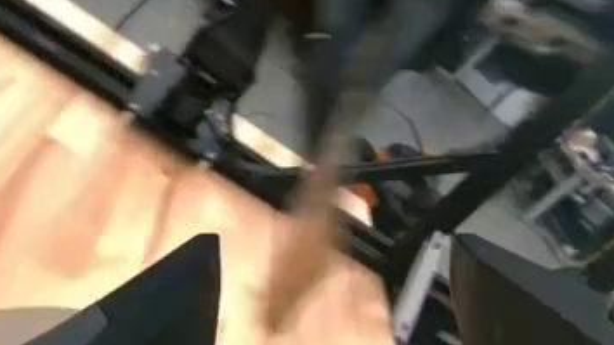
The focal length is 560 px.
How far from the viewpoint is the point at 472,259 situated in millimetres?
96

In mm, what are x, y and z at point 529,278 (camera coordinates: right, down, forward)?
(33, 16, 85)

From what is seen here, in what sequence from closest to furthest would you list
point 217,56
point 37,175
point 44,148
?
1. point 37,175
2. point 44,148
3. point 217,56

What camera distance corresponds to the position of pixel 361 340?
65.4 cm

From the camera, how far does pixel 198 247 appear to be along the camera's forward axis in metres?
0.098

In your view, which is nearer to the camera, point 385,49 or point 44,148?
point 385,49

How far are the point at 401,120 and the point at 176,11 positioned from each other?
2277 millimetres

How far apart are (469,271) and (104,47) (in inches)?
28.51

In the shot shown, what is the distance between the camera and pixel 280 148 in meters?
0.879

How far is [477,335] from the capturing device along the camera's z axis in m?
0.095

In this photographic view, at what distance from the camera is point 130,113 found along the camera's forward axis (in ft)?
2.133

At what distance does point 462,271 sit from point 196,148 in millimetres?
598

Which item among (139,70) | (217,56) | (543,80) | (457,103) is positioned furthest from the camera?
(457,103)

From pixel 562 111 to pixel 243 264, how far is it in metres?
0.413

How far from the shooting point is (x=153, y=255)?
0.522 metres

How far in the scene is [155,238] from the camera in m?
0.542

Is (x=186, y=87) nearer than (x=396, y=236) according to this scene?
Yes

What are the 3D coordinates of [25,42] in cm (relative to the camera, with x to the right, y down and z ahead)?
(-31.8, -14.7, 61.8)

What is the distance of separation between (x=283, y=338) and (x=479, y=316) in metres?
0.493

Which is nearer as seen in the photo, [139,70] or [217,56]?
[217,56]

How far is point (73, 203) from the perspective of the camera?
50.0 centimetres

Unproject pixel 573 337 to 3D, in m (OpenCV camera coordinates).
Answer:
(0.032, 0.020, 0.070)

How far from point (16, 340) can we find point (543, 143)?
1.954 ft
